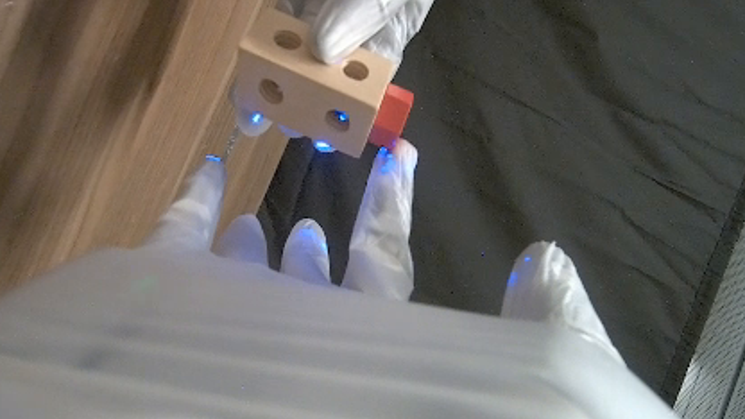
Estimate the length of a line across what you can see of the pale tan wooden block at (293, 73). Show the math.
Real size ≈ 5.9 cm
Opposite edges: (239, 50), (377, 111)
Size in pixels = √((377 − 239)² + (111 − 50)²) = 151 px
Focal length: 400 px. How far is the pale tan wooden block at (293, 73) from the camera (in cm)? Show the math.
Distance from the camera = focal length × real size / size in pixels = 400 × 5.9 / 151 = 15.6 cm
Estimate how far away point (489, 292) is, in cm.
72.5
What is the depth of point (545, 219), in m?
0.735
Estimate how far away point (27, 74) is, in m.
0.196
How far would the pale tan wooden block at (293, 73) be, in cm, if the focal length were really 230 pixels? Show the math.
Distance from the camera = focal length × real size / size in pixels = 230 × 5.9 / 151 = 9.0 cm
